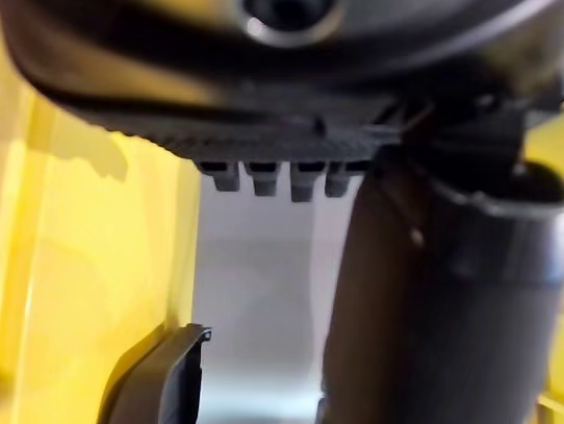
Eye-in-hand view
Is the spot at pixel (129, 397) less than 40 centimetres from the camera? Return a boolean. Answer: True
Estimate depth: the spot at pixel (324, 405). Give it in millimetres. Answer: 66 millimetres
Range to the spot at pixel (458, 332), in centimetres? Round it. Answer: 4 centimetres
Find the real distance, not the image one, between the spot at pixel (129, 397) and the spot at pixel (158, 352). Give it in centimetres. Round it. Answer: 5 centimetres
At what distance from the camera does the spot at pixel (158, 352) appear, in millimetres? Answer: 270 millimetres
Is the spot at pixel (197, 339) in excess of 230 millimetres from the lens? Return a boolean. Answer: True
